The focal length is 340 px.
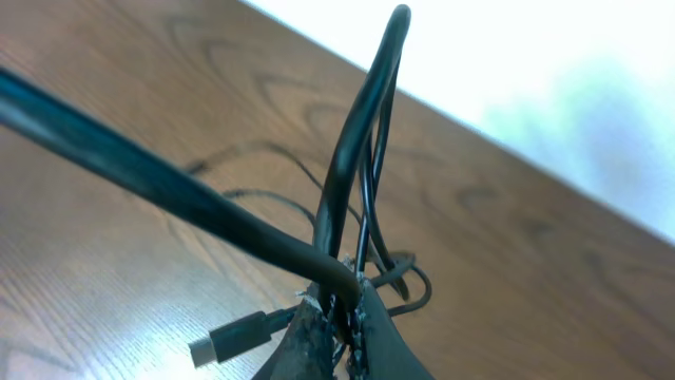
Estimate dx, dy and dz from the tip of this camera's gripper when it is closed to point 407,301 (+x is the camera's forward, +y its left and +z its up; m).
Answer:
(0.314, -0.088, -0.101)

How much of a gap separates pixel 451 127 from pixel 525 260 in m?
0.197

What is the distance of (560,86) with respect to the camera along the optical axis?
33.6 centimetres

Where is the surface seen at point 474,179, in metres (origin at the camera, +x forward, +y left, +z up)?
(0.453, -0.186, 0.010)

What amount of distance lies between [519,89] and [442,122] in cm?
12.3

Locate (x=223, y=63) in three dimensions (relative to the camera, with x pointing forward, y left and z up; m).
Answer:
(0.525, 0.171, 0.191)

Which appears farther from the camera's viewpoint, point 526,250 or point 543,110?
point 526,250

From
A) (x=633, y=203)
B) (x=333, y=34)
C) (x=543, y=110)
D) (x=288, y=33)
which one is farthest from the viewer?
(x=288, y=33)

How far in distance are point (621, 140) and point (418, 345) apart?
12.03 inches

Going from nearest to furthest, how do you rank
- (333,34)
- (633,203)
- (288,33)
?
(633,203)
(333,34)
(288,33)

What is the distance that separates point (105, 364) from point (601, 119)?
23.87 inches

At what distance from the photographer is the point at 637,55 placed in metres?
0.272

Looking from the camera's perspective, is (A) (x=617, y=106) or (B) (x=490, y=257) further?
(B) (x=490, y=257)

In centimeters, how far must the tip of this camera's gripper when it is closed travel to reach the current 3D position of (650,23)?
32.0

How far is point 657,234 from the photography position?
0.422 metres

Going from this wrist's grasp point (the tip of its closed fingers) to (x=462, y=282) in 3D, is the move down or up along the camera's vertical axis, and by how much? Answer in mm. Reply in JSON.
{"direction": "down", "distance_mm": 80}

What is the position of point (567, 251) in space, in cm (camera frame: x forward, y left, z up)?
(42.0, -29.0, -7.9)

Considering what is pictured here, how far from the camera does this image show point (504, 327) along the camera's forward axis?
1.301 feet

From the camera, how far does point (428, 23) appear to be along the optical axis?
37.3 centimetres

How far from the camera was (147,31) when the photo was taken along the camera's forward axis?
1.809 ft

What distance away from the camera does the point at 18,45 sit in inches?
21.67

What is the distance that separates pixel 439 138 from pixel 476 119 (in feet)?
0.173

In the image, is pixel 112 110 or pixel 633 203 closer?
pixel 633 203

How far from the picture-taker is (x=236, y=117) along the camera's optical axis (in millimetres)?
495

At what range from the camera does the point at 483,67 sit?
0.375 m

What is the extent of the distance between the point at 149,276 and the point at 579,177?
0.554 metres

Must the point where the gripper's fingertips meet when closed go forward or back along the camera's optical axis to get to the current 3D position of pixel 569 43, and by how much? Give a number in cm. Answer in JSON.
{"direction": "forward", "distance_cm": 20.2}
